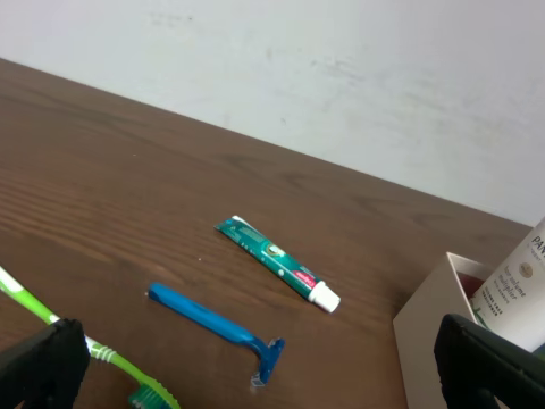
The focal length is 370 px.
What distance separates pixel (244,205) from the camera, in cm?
44.7 cm.
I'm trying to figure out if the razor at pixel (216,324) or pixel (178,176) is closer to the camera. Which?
The razor at pixel (216,324).
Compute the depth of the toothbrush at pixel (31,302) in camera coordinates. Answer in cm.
25.2 cm.
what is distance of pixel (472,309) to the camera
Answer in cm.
28.9 cm.
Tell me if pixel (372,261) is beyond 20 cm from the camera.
Yes.
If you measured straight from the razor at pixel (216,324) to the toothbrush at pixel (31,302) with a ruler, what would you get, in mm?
134 mm.
